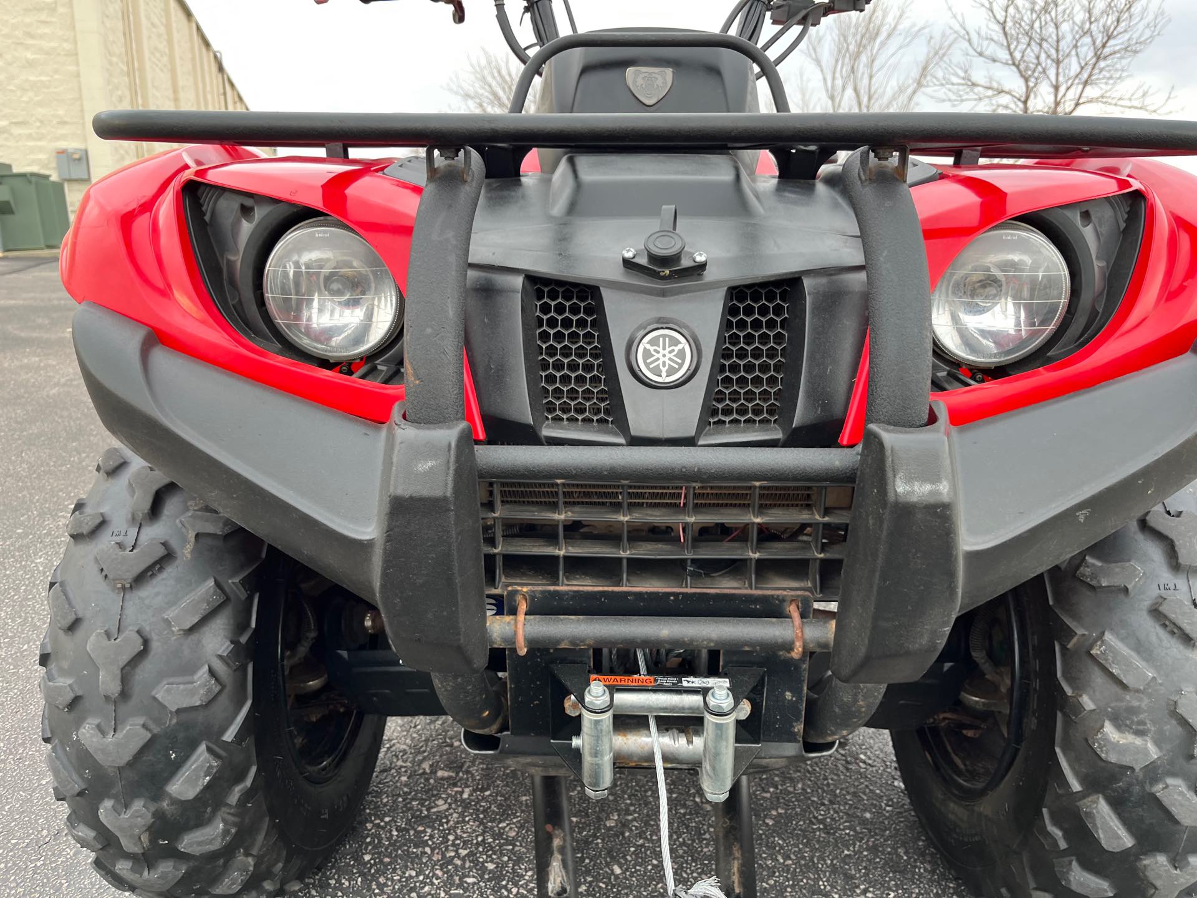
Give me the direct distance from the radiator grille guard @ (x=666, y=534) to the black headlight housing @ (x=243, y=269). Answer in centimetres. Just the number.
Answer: 48.2
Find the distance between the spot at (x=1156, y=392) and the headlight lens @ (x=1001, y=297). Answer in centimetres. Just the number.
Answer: 16.5
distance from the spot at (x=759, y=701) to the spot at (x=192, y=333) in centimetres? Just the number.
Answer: 65.0
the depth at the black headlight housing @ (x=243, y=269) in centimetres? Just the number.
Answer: 116.3
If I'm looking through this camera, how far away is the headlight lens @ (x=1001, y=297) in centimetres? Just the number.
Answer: 116.5
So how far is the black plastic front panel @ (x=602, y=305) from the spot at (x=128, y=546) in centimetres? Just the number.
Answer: 55.9
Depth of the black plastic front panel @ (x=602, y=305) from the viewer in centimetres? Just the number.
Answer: 110.9
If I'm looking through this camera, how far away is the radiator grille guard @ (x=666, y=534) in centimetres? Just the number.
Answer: 117.9
